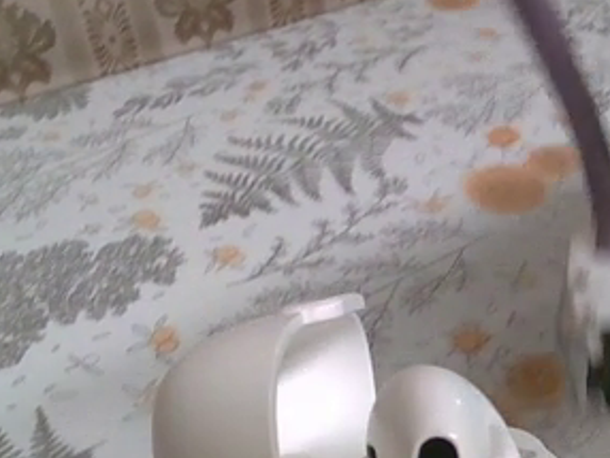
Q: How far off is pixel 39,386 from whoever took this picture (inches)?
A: Roughly 14.5 inches
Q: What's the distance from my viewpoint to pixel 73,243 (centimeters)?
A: Roughly 45.0 centimeters
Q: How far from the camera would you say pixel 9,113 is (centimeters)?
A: Roughly 57.4 centimeters
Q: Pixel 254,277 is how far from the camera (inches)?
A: Roughly 16.2 inches
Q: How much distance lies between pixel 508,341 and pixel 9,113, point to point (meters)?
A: Roughly 0.373 meters
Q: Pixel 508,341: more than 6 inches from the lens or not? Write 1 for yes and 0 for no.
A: 1
